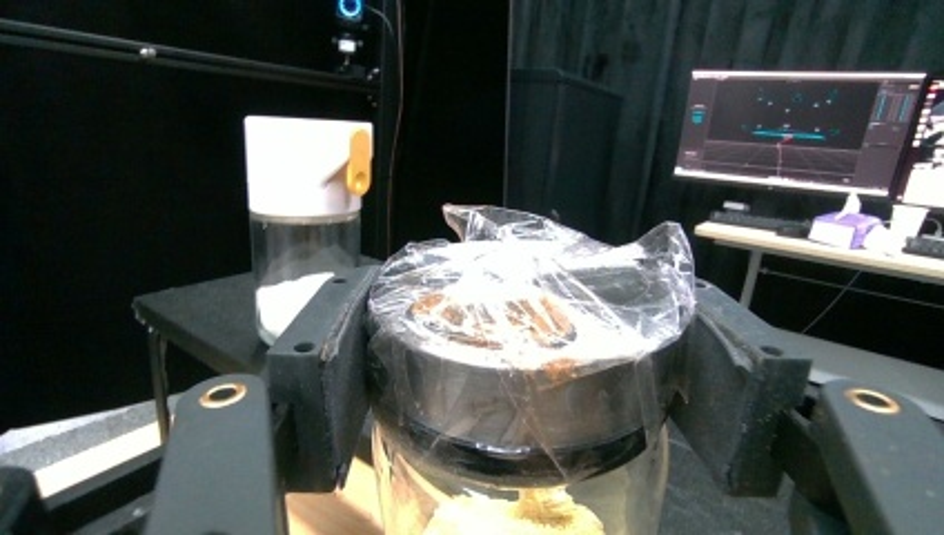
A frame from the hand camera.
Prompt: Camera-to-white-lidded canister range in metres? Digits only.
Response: 0.237

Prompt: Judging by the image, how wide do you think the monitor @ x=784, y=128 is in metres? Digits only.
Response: 0.346

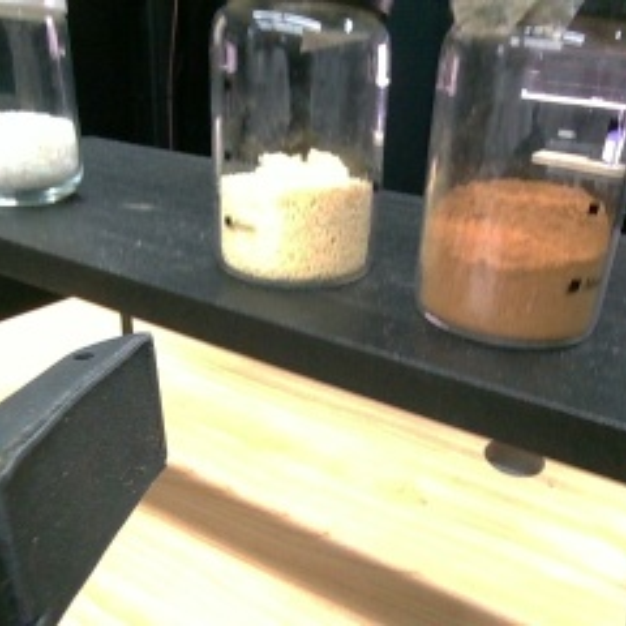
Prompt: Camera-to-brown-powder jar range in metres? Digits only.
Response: 0.150

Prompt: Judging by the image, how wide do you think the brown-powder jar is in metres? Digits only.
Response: 0.051

